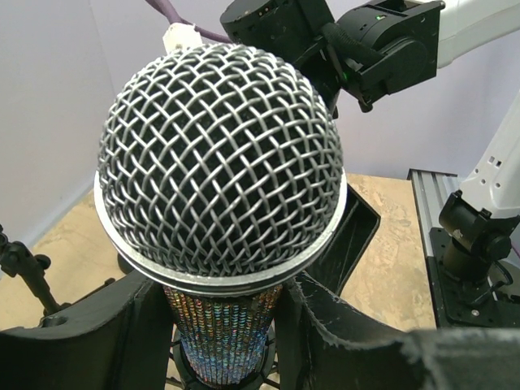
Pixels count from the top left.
(1) the microphone at (221, 184) how wide
No need to be exact. Spell it out.
Solution: Two inches
